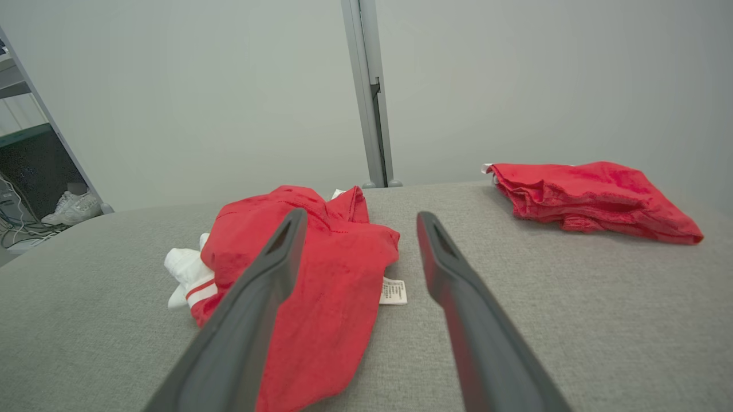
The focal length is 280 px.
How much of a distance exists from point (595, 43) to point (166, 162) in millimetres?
1092

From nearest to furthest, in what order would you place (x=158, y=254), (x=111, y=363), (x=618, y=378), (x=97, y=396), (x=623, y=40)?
(x=618, y=378) < (x=97, y=396) < (x=111, y=363) < (x=158, y=254) < (x=623, y=40)

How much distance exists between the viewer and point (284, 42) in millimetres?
608

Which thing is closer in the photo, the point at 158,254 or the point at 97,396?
the point at 97,396

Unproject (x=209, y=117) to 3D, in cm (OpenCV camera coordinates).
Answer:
(-40.6, -22.3, 72.5)

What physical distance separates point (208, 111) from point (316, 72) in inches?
12.45

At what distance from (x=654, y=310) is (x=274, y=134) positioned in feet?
2.42

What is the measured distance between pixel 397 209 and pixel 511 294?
0.17 metres

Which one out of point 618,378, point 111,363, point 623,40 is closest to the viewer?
point 618,378

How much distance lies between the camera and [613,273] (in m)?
0.22

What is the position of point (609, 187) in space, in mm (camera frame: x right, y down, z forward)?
(233, -14, 256)

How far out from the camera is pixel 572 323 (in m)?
0.19

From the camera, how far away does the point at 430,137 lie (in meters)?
0.66

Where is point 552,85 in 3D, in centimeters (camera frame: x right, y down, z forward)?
(38.8, -24.1, 56.1)

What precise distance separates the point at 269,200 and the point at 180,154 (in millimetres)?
727

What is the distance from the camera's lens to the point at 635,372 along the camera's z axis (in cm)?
15.9

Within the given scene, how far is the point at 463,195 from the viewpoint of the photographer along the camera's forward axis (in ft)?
1.26

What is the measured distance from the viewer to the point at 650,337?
0.17 m

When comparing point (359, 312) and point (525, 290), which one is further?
point (525, 290)

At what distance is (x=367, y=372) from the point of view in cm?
18.6

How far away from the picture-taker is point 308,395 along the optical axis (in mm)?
149

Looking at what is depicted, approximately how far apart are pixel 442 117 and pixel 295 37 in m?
0.37

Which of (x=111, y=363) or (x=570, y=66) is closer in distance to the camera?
(x=111, y=363)
